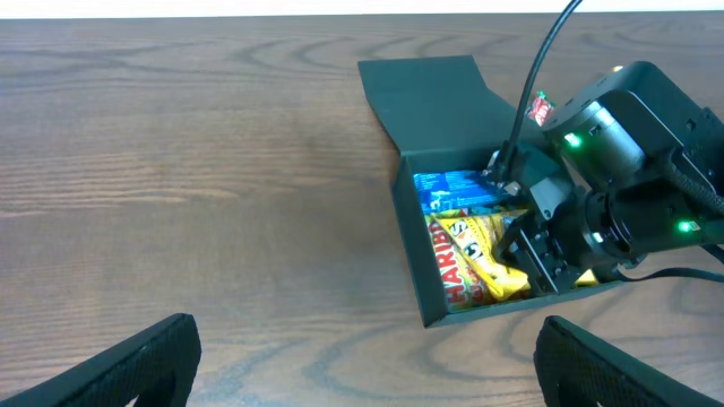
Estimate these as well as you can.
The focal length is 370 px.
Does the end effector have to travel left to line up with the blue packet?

nope

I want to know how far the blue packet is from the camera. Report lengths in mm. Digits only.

444

